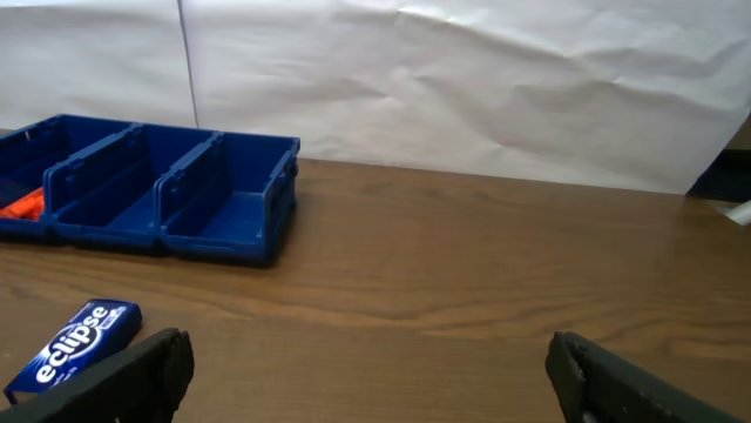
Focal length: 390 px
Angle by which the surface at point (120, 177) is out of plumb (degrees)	2
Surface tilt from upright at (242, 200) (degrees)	88
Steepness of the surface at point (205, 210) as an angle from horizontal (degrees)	88
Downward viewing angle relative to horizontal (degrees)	30
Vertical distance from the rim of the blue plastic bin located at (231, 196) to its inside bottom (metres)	0.081
